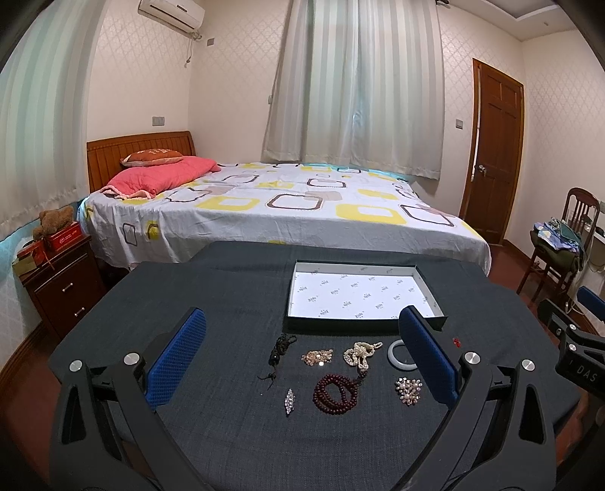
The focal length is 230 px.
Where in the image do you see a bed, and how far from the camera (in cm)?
(283, 212), 83.9 cm

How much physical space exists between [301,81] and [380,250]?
5.794ft

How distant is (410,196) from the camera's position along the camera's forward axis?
133.7 centimetres

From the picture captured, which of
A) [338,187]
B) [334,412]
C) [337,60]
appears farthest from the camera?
[337,60]

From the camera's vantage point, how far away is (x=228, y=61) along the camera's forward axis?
169.9cm

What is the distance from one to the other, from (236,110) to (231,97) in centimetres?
15.1

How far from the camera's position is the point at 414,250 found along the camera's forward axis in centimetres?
74.3

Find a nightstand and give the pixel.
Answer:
(61,283)

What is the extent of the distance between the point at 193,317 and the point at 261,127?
223.3 centimetres

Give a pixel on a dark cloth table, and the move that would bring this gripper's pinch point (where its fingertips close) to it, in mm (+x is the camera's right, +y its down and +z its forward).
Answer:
(226, 435), offset (-102, 220, 88)

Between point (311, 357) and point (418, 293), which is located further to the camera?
point (418, 293)

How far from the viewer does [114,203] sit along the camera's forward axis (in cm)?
88.1

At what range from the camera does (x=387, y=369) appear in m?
0.331

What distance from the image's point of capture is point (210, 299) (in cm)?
47.8

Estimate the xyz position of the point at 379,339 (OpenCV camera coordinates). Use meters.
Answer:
(0.143, 0.179, 0.395)

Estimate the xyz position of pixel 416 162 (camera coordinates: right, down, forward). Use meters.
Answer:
(1.036, -0.742, 1.857)

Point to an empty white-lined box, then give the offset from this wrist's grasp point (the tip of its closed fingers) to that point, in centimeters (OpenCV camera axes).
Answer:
(359, 293), offset (13.1, 8.0, 38.9)

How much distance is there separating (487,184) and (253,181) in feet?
7.599

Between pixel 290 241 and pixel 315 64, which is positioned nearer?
pixel 290 241

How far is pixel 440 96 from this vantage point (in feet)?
5.121

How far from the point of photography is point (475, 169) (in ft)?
5.917
